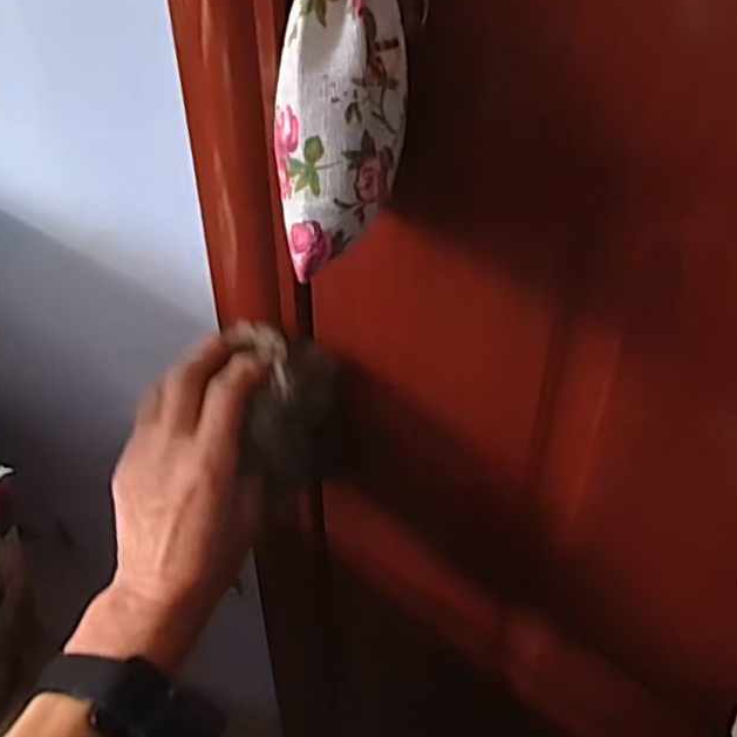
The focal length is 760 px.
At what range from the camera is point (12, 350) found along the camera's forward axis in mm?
642

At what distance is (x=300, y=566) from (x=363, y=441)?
0.533ft

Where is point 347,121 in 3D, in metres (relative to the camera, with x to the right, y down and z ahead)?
(-0.008, -0.094, 0.286)

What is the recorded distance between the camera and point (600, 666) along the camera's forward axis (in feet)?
1.865

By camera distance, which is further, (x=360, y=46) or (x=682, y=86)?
(x=682, y=86)

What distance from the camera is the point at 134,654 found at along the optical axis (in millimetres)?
361

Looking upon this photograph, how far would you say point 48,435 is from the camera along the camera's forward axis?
2.225 ft

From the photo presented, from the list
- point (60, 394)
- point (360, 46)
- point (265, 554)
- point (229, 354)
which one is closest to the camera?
point (360, 46)

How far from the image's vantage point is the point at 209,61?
0.372 m

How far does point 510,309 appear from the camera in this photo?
1.335 ft

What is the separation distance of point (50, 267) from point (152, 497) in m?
0.317

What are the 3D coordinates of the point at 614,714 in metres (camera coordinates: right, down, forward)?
(0.197, 0.277, 0.601)

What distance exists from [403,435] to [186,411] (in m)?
0.143

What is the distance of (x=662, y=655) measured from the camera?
0.532 metres

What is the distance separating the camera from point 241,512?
16.09 inches

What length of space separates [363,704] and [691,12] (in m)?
0.846

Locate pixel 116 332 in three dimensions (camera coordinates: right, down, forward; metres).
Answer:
(-0.223, -0.032, 0.681)

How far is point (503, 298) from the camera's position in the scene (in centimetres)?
40.4

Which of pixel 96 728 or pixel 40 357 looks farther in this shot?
pixel 40 357

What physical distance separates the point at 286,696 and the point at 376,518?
0.962 ft

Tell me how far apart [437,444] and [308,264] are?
208 millimetres

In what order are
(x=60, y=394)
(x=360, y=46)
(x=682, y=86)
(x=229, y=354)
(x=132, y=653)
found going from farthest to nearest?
1. (x=60, y=394)
2. (x=229, y=354)
3. (x=132, y=653)
4. (x=682, y=86)
5. (x=360, y=46)

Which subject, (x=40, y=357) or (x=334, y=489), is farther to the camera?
(x=40, y=357)
